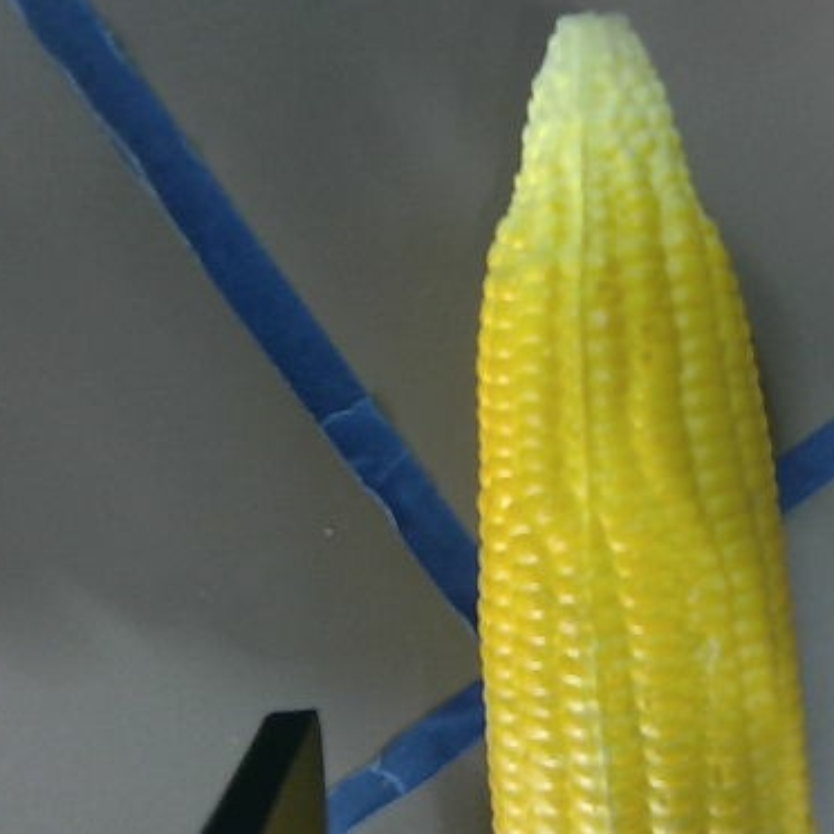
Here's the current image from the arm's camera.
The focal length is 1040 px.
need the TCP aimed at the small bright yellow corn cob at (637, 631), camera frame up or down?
up
